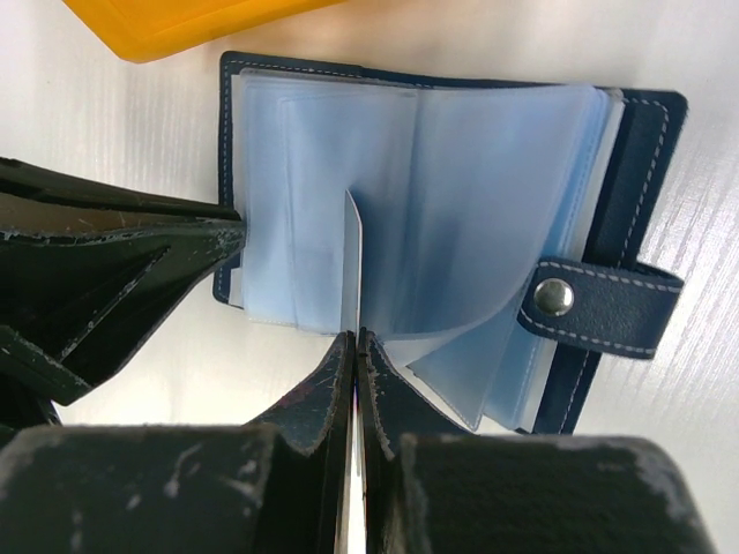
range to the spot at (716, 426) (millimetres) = 148
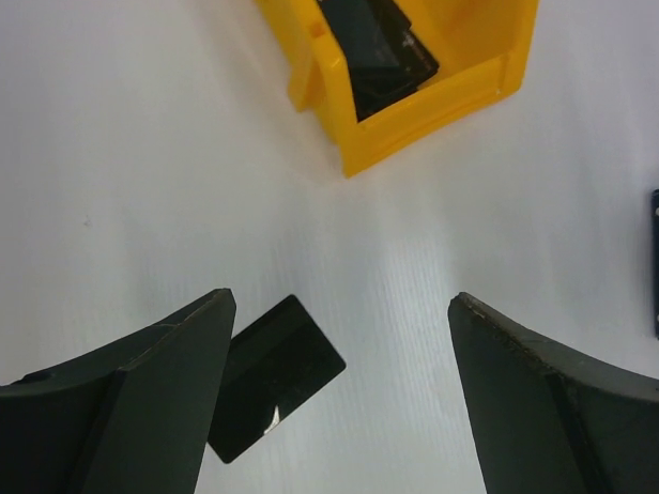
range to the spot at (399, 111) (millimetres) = 213
